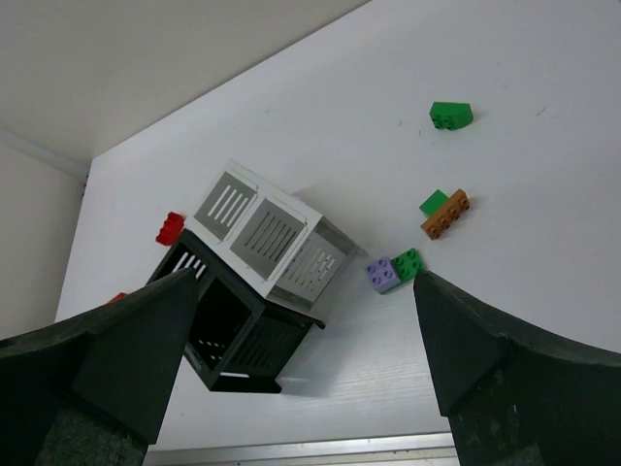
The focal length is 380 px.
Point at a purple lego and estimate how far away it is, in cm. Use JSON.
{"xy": [382, 276], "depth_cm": 44.8}
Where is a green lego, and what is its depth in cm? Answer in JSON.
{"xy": [449, 116], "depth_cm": 48.2}
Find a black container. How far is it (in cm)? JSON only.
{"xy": [245, 337], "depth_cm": 38.9}
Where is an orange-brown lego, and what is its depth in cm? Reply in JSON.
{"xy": [458, 203], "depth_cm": 43.9}
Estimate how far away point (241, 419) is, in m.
0.51
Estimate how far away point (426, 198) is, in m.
0.49
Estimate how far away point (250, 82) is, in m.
0.78
